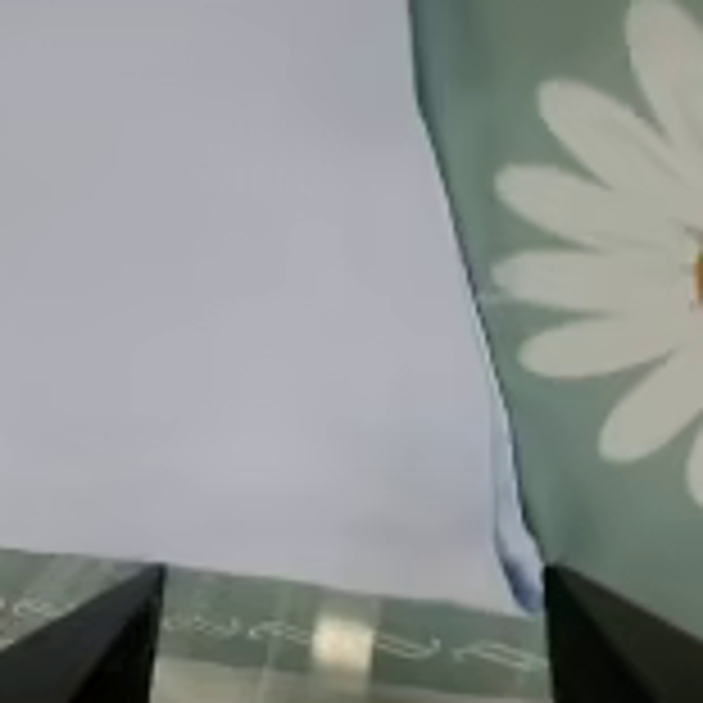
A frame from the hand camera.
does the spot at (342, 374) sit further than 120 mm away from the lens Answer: Yes.
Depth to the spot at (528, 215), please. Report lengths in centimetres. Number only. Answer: 21.6
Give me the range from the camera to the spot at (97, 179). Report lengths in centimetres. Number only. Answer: 25.3
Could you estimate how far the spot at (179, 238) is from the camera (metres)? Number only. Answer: 0.254
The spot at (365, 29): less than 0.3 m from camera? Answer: Yes.
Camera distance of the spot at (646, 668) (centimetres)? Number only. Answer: 14.7
